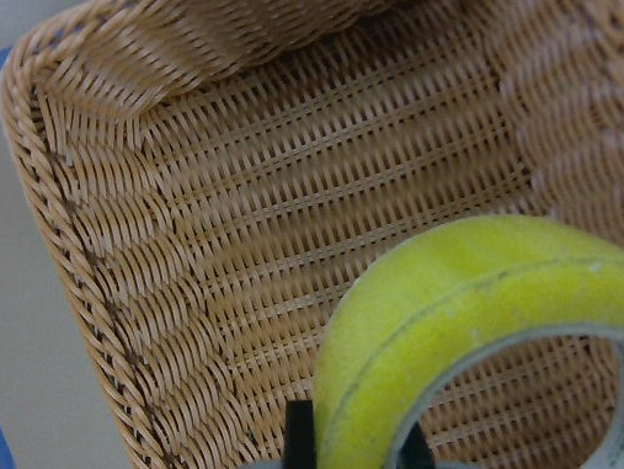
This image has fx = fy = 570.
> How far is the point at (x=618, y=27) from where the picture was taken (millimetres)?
~218 millimetres.
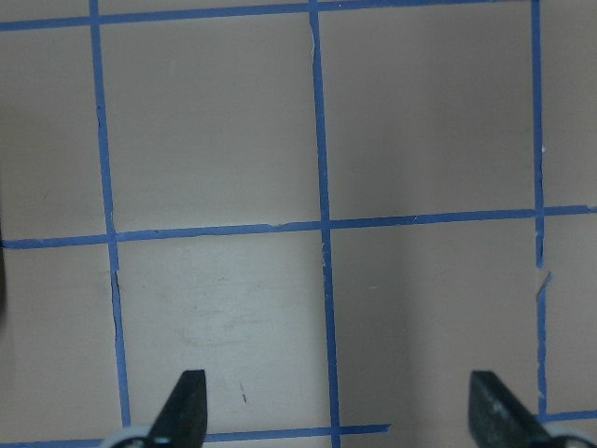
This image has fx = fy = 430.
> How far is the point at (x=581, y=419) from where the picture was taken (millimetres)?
~500 millimetres.
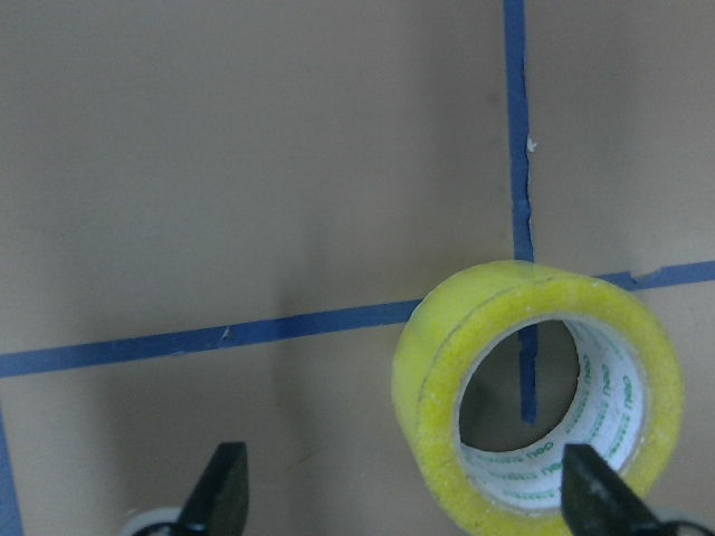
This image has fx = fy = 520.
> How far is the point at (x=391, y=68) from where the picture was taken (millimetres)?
~199 millimetres.
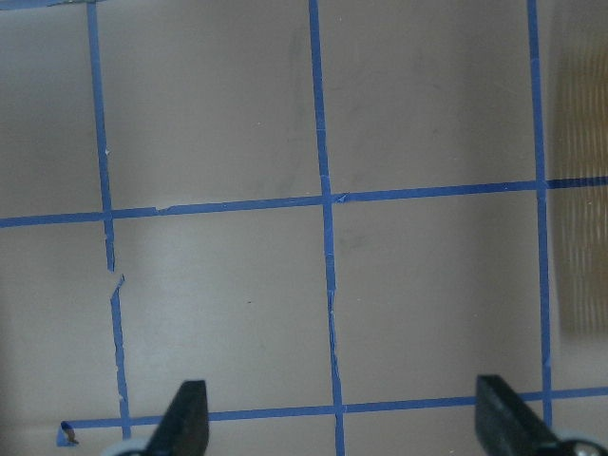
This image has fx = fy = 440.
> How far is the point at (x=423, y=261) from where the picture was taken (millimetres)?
~491 millimetres.
